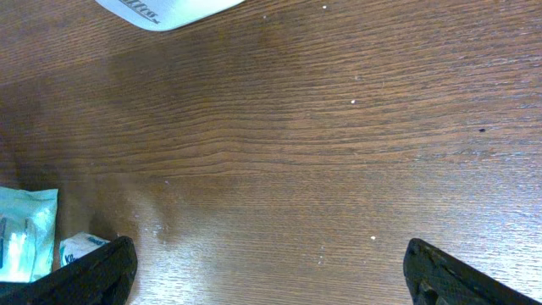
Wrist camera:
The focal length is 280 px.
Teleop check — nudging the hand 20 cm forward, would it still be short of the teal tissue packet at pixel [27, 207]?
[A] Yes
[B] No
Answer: B
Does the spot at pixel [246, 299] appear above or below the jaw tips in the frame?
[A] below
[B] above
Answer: A
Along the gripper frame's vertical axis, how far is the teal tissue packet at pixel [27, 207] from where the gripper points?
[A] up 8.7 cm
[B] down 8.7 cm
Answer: B
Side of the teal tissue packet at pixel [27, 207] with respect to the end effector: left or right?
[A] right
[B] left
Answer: B
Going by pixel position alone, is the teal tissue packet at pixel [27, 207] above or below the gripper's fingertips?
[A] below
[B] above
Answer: B
